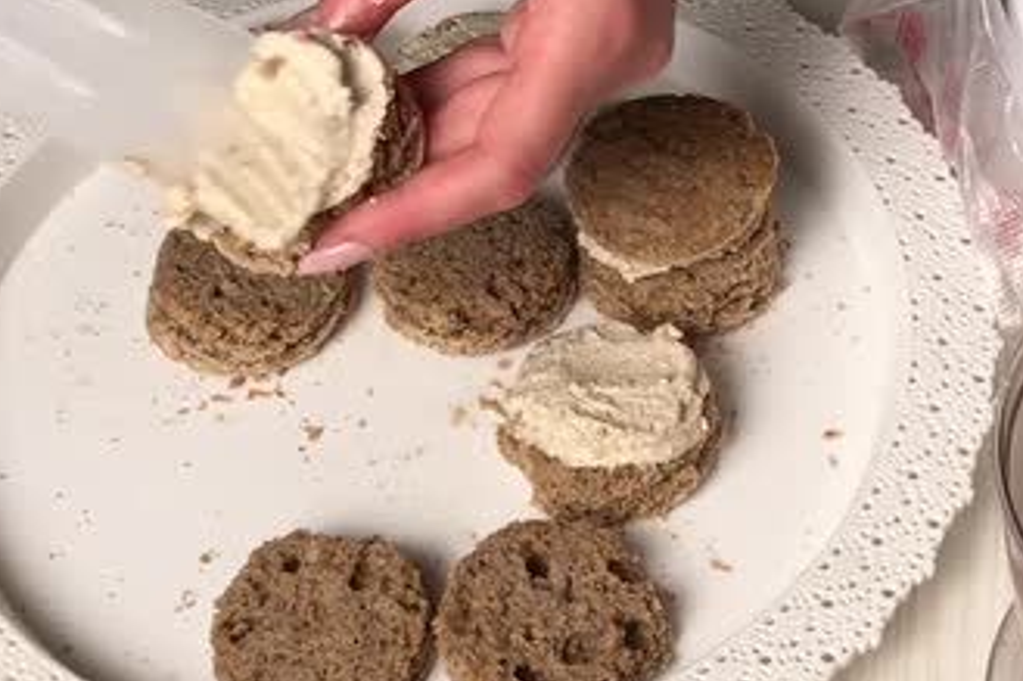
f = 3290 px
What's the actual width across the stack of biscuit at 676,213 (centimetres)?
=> Around 5 centimetres across.
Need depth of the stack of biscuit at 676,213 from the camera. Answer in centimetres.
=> I'd say 85 centimetres.
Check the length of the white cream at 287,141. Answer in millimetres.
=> I'd say 61 millimetres.
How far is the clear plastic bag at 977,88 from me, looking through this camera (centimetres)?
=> I'd say 86 centimetres.
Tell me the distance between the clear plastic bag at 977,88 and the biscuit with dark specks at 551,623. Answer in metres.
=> Somewhere around 0.18 metres.
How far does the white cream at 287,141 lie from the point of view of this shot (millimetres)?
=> I'd say 814 millimetres.
